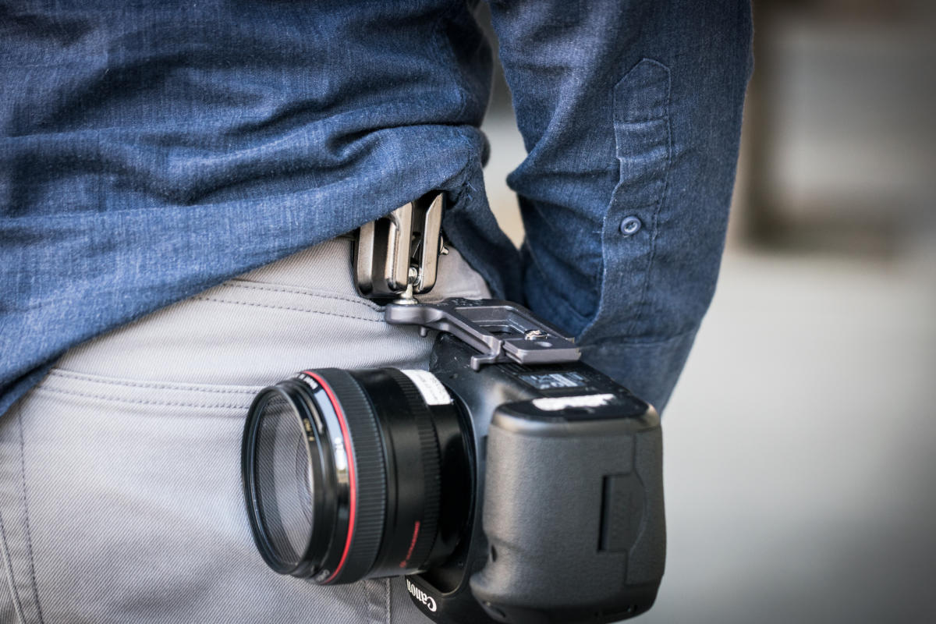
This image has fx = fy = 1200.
1. If I drew a straight line from the lens focus ring at pixel column 362, row 477 to the black camera lens at pixel column 356, row 473, how long would it be in inches? Just the number.
0.1
2. Could you tell me how far apart the red ring on lens at pixel column 351, row 469 and the spot at pixel column 377, row 335 really are in inches? Just the number.
3.1
3. How far does the spot at pixel column 668, row 69 sit from the spot at pixel column 266, row 298 in inches? Just the number.
7.3
4. camera to the black camera lens at pixel column 356, row 473 distance pls
I need it in inches. Just the number.
17.3
5. How far away does the red ring on lens at pixel column 351, row 469 sit from the point where this was shot in inches? Just the number.
17.4
6. What's the depth to the lens focus ring at pixel column 362, row 477 in inches? Just the number.
17.4
